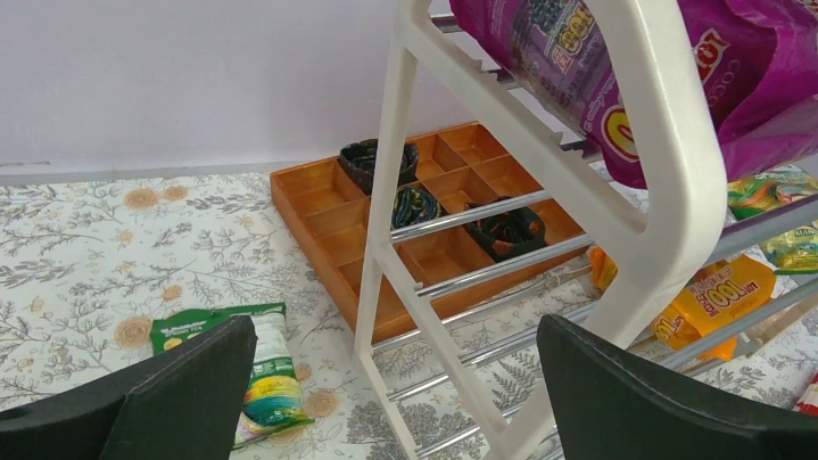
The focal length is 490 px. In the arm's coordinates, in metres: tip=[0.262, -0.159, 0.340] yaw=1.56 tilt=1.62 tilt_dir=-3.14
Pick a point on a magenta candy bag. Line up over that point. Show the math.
Magenta candy bag: pixel (787, 35)
Spot straight below the gripper: below the picture
Offset right in the picture ~ 0.092 m
Offset up in the picture ~ 0.044 m
Picture right, in the arm's axes = (cos(yaw), sin(yaw)) = (cos(1.56), sin(1.56)) = (0.011, 1.000)
Picture up, in the arm's axes = (-sin(yaw), cos(yaw)) = (-1.000, 0.011)
Move = offset right * picture right + offset up * picture up = 0.092 * (0.011, 1.000) + 0.044 * (-1.000, 0.011) = (-0.043, 0.092) m
Target = tip + move = (0.262, -0.159) + (-0.043, 0.092) = (0.219, -0.067) m
Distance to move = sqrt((-0.043)**2 + 0.092**2) = 0.102 m
Lined up already (within 0.02 m)? 0.102 >= 0.02, so no
